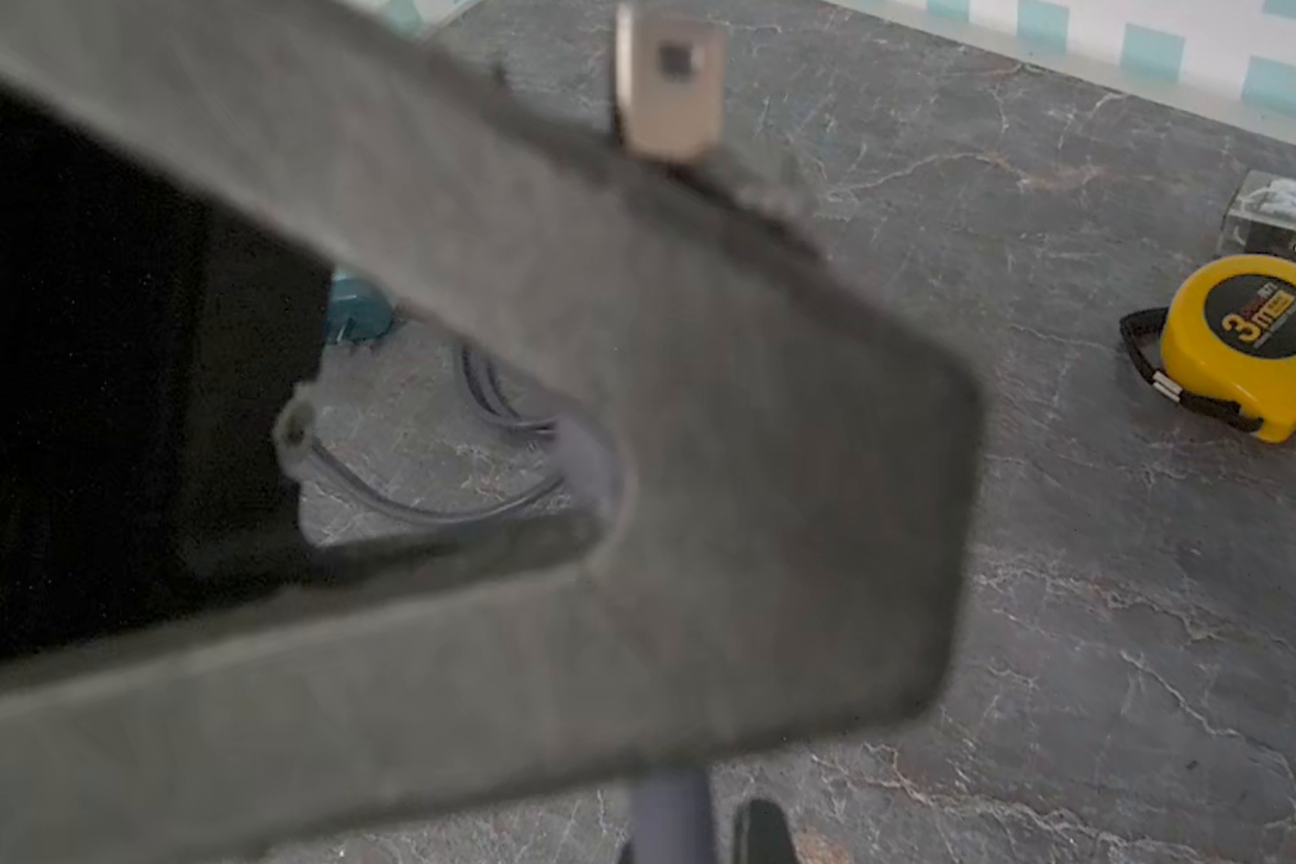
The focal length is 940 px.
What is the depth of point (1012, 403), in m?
0.352
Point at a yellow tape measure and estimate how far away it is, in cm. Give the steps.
Position in the image: (1258, 329)
Endpoints: (1208, 413), (1285, 259)
Size in pixels = √((1285 − 1208)² + (413 − 259)²) = 172 px
Physical size ≈ 6.1 cm
Distance from the camera = focal length × physical size / size in pixels = 940 × 6.1 / 172 = 33.3 cm
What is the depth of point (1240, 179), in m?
0.390
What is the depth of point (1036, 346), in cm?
36.4
